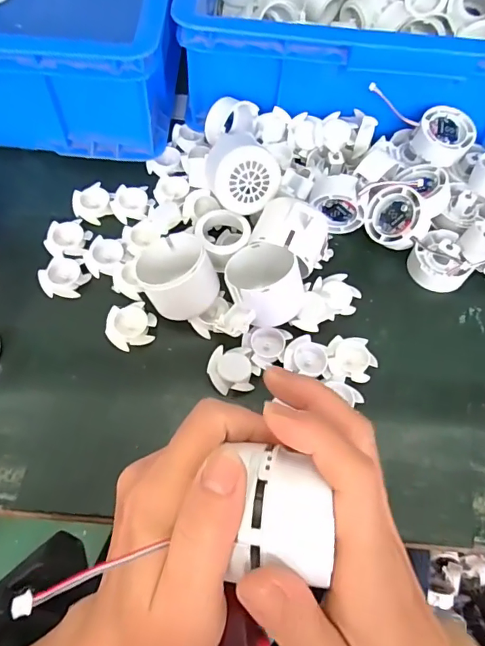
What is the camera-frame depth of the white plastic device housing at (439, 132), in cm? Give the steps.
Opposite edges: (459, 110), (429, 163)
True size across the line of sight ≈ 6.1 cm
Size in pixels = √((459 − 429)² + (163 − 110)²) = 61 px
Focal length ≈ 460 px
Depth = focal length × true size ÷ size in pixels = 460 × 6.1 ÷ 61 = 46.0 cm
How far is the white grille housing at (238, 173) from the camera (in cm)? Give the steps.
Opposite edges: (243, 131), (243, 215)
True size across the line of sight ≈ 7.4 cm
Size in pixels = 215 − 131 = 84 px
Depth = focal length × true size ÷ size in pixels = 460 × 7.4 ÷ 84 = 40.5 cm
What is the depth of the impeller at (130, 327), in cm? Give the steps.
Opposite edges: (105, 325), (156, 325)
True size across the line of sight ≈ 4.3 cm
Size in pixels = 156 − 105 = 51 px
Depth = focal length × true size ÷ size in pixels = 460 × 4.3 ÷ 51 = 38.8 cm
